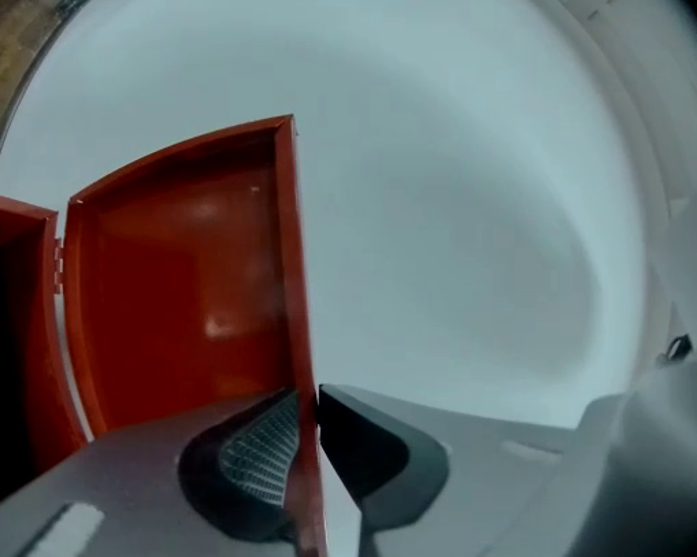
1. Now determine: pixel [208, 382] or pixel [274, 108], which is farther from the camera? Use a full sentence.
Of the two, pixel [208, 382] and pixel [274, 108], the farther is pixel [274, 108].
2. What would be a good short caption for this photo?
Gripper holding a red hinged door
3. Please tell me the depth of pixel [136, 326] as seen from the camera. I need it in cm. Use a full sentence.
Pixel [136, 326] is at a depth of 10.1 cm.
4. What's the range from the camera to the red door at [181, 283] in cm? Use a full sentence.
The camera sees the red door at [181, 283] at a depth of 10.6 cm.
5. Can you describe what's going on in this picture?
A gripper with two dark fingertips is closed around the edge of a red, hollow, door-like panel, which is hinged to a red box at the left. Behind it is a smooth, pale, bluish-white surface with a curved outline in this wide-angle view.
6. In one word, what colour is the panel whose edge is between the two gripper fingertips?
Red
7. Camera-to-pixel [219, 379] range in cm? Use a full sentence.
The z-distance from the camera to pixel [219, 379] is 10.5 cm.
